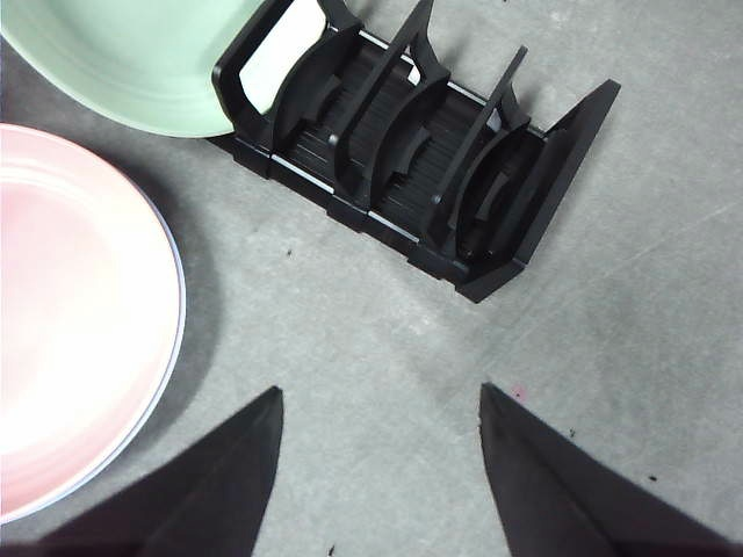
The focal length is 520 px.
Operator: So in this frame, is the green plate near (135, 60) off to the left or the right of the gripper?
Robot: left
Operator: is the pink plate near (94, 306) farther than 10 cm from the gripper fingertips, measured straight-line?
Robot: Yep
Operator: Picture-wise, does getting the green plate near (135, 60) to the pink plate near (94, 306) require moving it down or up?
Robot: down
